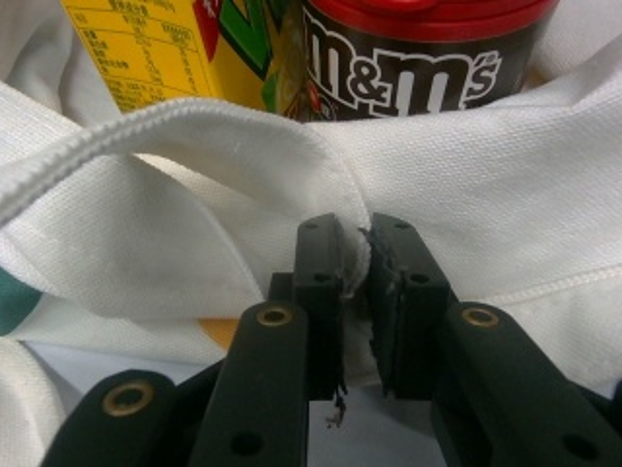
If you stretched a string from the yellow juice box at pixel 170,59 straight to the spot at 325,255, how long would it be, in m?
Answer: Around 0.066 m, point to point.
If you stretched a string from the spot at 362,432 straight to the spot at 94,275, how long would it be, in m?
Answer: Around 0.074 m, point to point.
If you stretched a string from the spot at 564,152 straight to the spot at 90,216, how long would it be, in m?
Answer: Around 0.099 m, point to point.
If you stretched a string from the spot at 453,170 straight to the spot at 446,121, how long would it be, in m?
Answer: Around 0.011 m, point to point.
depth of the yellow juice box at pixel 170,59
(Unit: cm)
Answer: Estimated at 10.6 cm.
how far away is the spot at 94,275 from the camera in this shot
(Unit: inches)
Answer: The camera is 3.6 in from the spot at 94,275.
